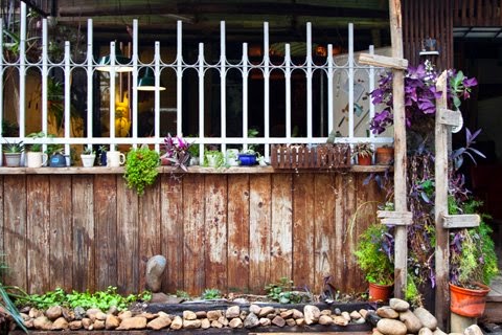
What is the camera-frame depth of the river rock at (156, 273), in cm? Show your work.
Opposite edges: (160, 254), (151, 291)
Real size parallel to the image plane ~ 31.3 cm
Apparent size = sqrt((160 - 151)**2 + (291 - 254)**2) = 38 px
Focal length ~ 540 px
Depth = focal length * real size / apparent size = 540 * 31.3 / 38 = 444.8 cm
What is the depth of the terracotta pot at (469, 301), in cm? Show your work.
Opposite edges: (449, 291), (489, 291)
Real size parallel to the image plane ~ 31.6 cm
Apparent size = 489 - 449 = 40 px
Depth = focal length * real size / apparent size = 540 * 31.6 / 40 = 426.6 cm
